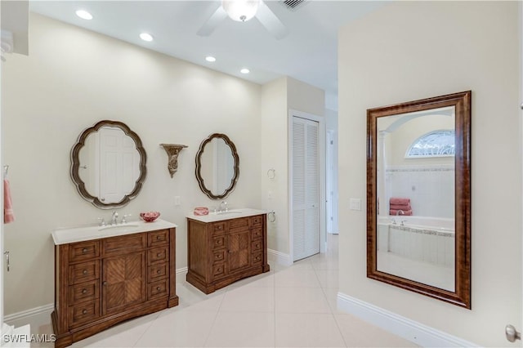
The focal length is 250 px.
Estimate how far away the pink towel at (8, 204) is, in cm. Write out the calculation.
Endpoints: (7, 180), (7, 223)
Physical size ≈ 28.9 cm
Size in the image = 223 - 180 = 43 px
Distance = focal length × physical size / size in the image = 250 × 28.9 / 43 = 168.0 cm
